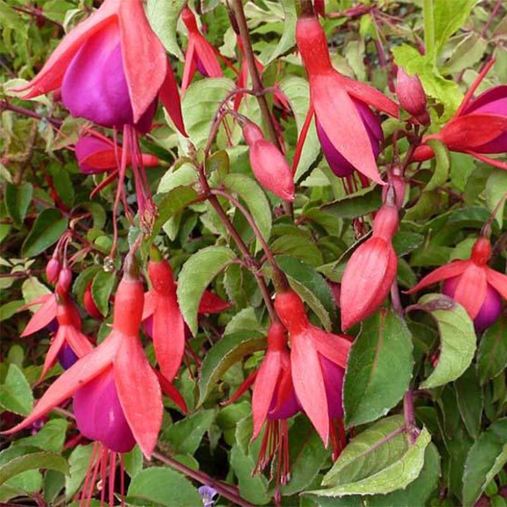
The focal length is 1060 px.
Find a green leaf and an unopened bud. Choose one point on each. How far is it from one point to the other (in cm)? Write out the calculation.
Green leaf: at (378, 368), depth: about 32.8 cm
Unopened bud: at (412, 94), depth: about 30.0 cm
Offset across the image: about 8.1 cm
Depth offset = 32.8 - 30.0 = 2.8 cm
Total distance = sqrt(offset across the image^2 + depth offset^2) = sqrt(8.1^2 + 2.8^2) = 8.6 cm
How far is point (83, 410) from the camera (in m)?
0.302
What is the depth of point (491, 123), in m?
0.318
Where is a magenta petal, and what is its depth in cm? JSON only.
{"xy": [99, 81], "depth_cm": 26.6}
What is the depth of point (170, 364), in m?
0.333
